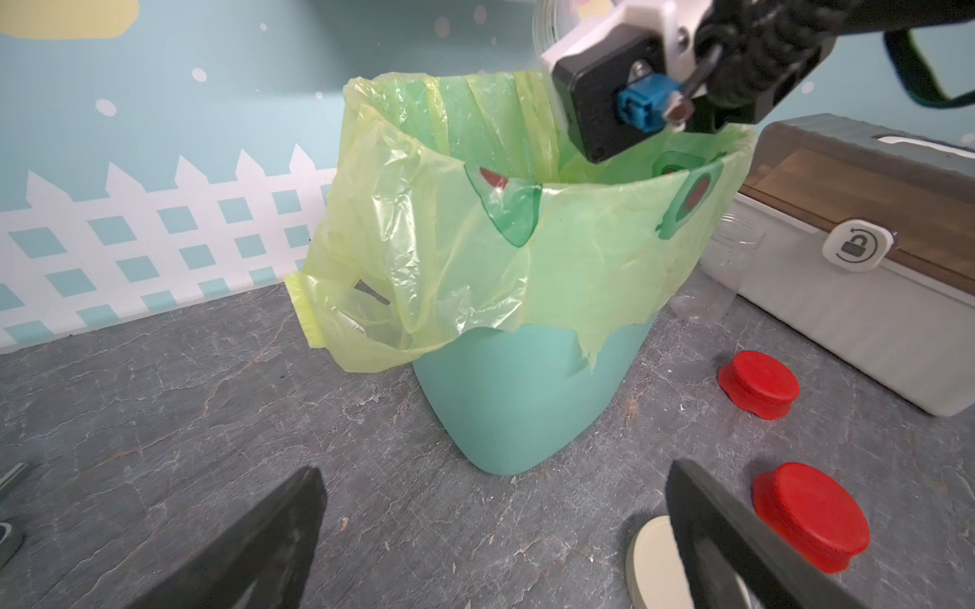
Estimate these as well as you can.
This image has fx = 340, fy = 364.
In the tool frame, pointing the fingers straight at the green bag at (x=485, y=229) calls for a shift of 2mm left and 51mm up.
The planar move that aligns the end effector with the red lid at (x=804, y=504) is 250mm right and 175mm down.
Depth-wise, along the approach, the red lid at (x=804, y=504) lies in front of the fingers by 110mm.
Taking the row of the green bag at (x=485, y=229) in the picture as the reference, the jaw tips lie below it.
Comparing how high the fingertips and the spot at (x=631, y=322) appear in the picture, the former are lower.
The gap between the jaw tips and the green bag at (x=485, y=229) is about 81mm.
